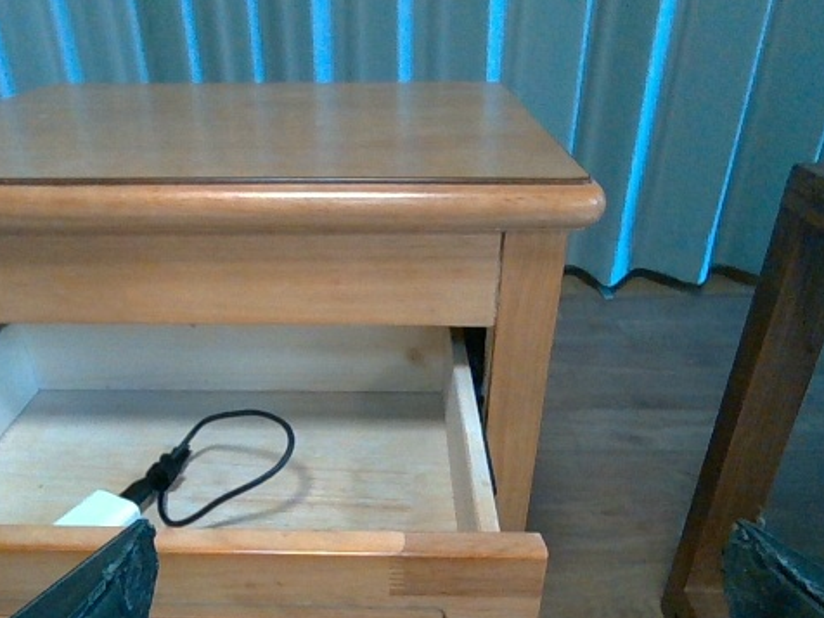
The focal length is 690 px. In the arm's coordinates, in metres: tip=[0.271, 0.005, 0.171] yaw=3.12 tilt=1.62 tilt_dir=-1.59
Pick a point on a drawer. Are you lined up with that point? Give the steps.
Drawer: at (336, 546)
Spot straight below the gripper: below the image
Offset right in the image: about -0.025 m
Offset up in the image: about 0.131 m
Image right, in the arm's axes = (cos(yaw), sin(yaw)) = (cos(3.12), sin(3.12)) = (-1.000, 0.022)
Image up, in the arm's axes = (-sin(yaw), cos(yaw)) = (-0.022, -1.000)
Move = offset right * image right + offset up * image up = -0.025 * (-1.000, 0.022) + 0.131 * (-0.022, -1.000) = (0.022, -0.132) m
New position = tip + move = (0.271, 0.005) + (0.022, -0.132) = (0.293, -0.127) m
Distance to move = sqrt(0.022^2 + (-0.132)^2) = 0.134 m
Lined up (within 0.02 m)? 0.134 >= 0.02, so no
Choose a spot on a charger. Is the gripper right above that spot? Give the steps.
Charger: at (104, 509)
Spot straight below the gripper: below the image
Offset right in the image: about -0.174 m
Offset up in the image: about 0.252 m
Image right, in the arm's axes = (cos(yaw), sin(yaw)) = (cos(3.12), sin(3.12)) = (-1.000, 0.022)
Image up, in the arm's axes = (-sin(yaw), cos(yaw)) = (-0.022, -1.000)
Move = offset right * image right + offset up * image up = -0.174 * (-1.000, 0.022) + 0.252 * (-0.022, -1.000) = (0.168, -0.256) m
New position = tip + move = (0.271, 0.005) + (0.168, -0.256) = (0.439, -0.251) m
Distance to move = sqrt(0.168^2 + (-0.256)^2) = 0.306 m
Lined up (within 0.02 m)? 0.306 >= 0.02, so no
